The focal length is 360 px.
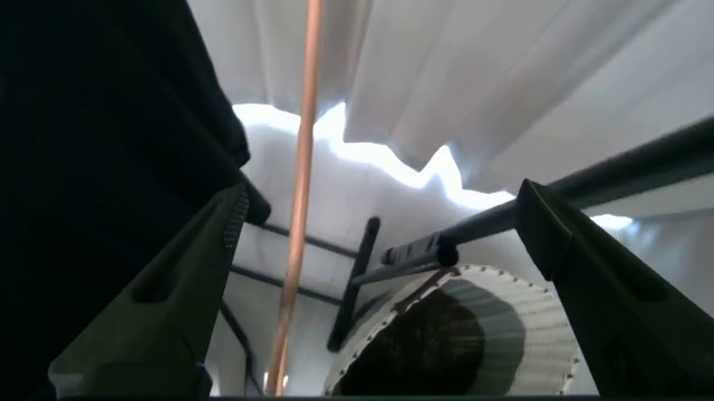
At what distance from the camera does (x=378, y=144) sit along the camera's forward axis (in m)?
1.127

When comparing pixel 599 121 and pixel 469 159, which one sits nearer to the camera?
pixel 599 121

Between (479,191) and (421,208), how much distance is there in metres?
0.195

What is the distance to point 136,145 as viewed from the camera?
31.9 cm

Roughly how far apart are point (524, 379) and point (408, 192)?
0.609 m

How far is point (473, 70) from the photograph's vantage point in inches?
28.23

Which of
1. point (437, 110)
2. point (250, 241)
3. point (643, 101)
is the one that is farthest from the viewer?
point (250, 241)

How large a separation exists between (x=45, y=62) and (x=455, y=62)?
654 millimetres

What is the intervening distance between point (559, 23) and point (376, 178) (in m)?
0.689

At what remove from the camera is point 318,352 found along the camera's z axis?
3.453ft

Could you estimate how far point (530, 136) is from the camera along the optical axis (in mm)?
819

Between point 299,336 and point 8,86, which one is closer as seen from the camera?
point 8,86

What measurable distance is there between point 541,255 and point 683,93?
25.07 inches

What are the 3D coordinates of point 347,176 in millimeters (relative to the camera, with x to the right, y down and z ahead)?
(-30, -77, 1156)

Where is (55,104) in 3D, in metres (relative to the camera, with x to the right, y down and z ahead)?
(-0.204, -0.065, 0.239)

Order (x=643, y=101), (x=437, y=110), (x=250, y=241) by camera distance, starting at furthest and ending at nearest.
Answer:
(x=250, y=241) > (x=437, y=110) > (x=643, y=101)

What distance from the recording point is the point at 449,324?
3.296 ft

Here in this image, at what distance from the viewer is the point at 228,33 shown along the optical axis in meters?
0.848

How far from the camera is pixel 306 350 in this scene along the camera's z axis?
104.8 centimetres

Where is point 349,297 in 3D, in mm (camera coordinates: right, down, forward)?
(-21, 287, 1067)

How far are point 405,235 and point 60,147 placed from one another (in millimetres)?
987

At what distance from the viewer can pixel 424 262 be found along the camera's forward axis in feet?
1.402
